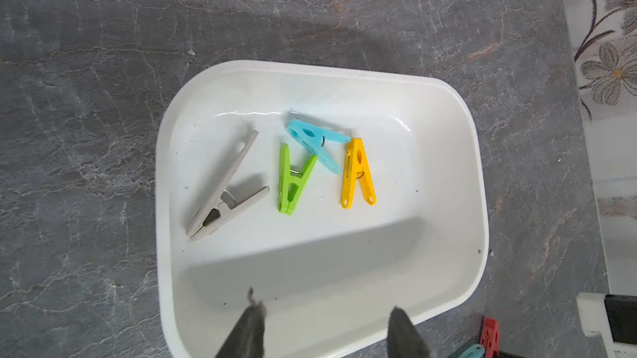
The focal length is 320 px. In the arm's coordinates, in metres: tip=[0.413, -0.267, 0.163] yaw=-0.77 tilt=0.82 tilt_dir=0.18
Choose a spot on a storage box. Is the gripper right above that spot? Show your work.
Storage box: at (468, 173)
Going straight down, the gripper lands at: (322, 320)
Offset right in the picture ≈ 0.191 m
Offset up in the picture ≈ 0.052 m
Picture right, in the arm's axes = (cos(yaw), sin(yaw)) = (cos(-0.77), sin(-0.77)) = (0.718, -0.696)
Picture up, in the arm's axes = (-sin(yaw), cos(yaw)) = (0.696, 0.718)
Move = offset right · picture right + offset up · picture up = 0.191 · (0.718, -0.696) + 0.052 · (0.696, 0.718) = (0.173, -0.096) m
Target = tip + move = (0.413, -0.267) + (0.173, -0.096) = (0.586, -0.363) m
Length of the move = √(0.173² + (-0.096)²) = 0.198 m
Lined up (within 0.02 m)? 0.198 ≥ 0.02, so no
